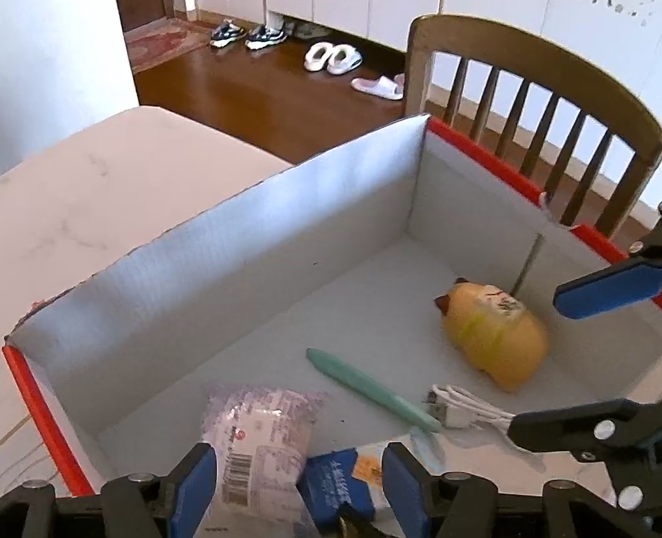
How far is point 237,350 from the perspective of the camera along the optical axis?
0.984 ft

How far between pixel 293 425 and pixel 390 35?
6.718ft

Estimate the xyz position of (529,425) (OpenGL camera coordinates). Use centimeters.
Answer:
(7.2, -5.4, -15.6)

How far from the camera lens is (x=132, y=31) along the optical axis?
2.522m

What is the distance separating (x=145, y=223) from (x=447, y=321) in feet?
0.816

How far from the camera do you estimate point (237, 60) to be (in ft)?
7.299

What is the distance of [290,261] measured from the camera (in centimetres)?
29.7

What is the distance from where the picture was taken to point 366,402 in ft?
0.919

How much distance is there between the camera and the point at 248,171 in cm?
42.6

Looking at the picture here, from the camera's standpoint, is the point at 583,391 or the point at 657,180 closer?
the point at 583,391

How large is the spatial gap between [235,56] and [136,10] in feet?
2.793

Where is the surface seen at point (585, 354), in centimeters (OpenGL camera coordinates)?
(16.4, -4.9, -27.7)

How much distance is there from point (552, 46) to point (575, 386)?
58.0cm

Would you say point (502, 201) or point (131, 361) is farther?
point (502, 201)

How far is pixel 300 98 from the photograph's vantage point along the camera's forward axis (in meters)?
1.963

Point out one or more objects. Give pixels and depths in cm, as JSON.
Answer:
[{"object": "snack packet", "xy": [263, 444], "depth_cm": 21.0}, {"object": "box", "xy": [241, 245], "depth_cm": 25.6}]

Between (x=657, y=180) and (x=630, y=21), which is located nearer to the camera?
(x=630, y=21)

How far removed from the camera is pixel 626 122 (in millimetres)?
592
